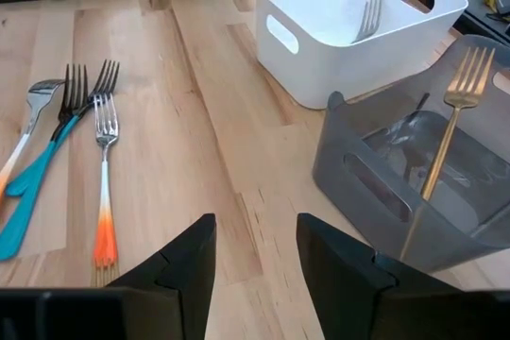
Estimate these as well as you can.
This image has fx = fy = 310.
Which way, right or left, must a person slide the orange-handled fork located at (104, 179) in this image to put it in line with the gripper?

right

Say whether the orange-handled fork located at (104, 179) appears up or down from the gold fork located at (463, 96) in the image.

down

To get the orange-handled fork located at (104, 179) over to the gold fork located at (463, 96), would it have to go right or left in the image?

right

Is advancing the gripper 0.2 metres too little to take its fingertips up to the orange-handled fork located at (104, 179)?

no

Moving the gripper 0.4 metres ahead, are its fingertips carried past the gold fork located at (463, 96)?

yes

